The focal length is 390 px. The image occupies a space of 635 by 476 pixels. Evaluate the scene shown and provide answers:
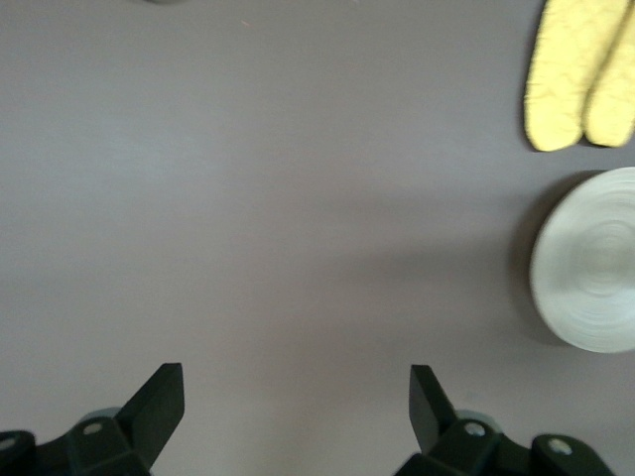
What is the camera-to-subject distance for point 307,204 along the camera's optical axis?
565 millimetres

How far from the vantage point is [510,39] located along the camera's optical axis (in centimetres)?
56.4

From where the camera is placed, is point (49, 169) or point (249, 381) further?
point (249, 381)

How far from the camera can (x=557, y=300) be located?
0.615 meters

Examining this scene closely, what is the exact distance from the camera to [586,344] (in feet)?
2.069

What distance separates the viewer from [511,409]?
0.670m

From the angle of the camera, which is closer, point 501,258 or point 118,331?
point 118,331

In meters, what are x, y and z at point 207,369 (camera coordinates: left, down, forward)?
(0.174, 0.196, 0.590)

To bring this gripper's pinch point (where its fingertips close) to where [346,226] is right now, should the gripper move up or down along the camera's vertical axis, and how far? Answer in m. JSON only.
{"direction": "up", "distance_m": 0.086}

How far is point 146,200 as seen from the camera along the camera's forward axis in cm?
53.9

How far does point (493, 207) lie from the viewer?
23.82 inches

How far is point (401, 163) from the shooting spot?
1.883ft

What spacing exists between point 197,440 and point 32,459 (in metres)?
0.585

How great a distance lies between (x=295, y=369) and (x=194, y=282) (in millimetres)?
207

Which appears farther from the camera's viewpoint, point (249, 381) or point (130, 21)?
point (249, 381)

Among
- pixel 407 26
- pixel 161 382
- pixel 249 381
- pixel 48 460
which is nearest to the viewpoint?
pixel 48 460

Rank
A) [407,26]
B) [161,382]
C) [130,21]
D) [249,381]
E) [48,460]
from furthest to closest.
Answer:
[249,381]
[407,26]
[130,21]
[161,382]
[48,460]

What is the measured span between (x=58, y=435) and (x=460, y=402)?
2.113 ft

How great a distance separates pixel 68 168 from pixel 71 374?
30.3cm

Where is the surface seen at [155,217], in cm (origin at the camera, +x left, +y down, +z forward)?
(23.5, -3.5, 54.4)

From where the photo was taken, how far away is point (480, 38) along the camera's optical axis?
55.9cm

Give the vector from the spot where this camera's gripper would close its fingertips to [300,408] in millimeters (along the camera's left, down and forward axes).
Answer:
(23, 206, 455)

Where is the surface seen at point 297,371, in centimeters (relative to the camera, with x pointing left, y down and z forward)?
(3.7, 20.4, 60.8)

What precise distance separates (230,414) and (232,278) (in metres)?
0.223

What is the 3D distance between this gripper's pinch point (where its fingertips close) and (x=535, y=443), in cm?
9.3

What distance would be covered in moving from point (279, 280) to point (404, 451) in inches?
14.76

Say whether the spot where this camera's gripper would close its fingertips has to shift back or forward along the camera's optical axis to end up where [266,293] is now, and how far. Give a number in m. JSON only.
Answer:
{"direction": "forward", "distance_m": 0.415}
